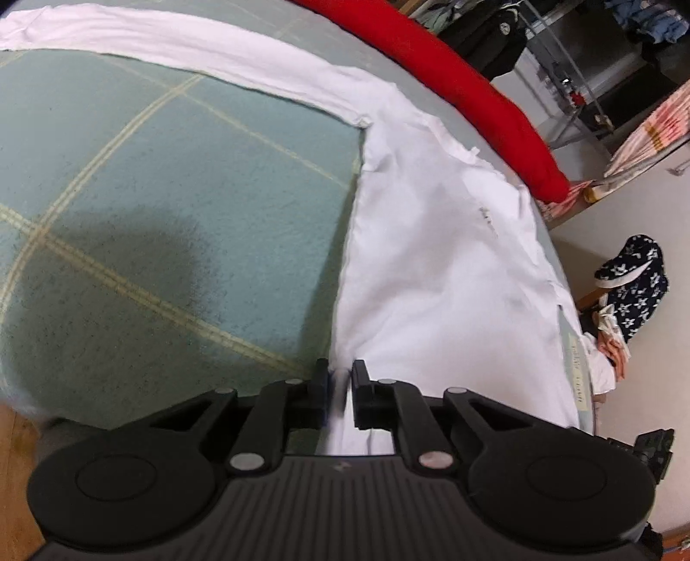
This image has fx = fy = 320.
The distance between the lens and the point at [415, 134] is 35.5 cm.
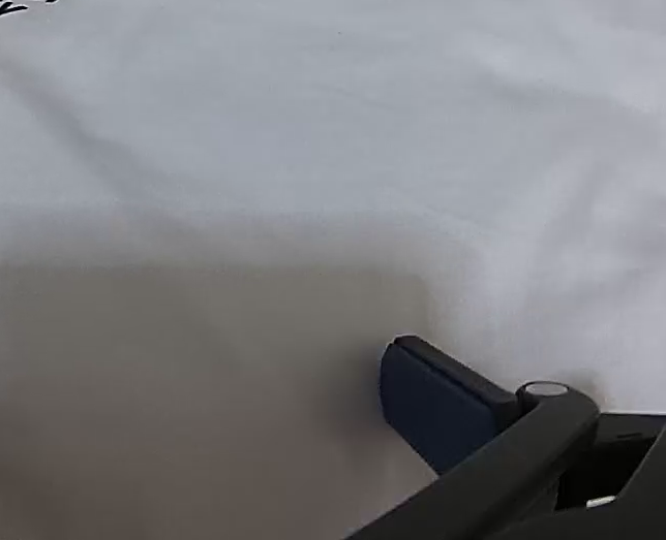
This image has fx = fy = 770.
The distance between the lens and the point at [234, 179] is 16.2 cm.
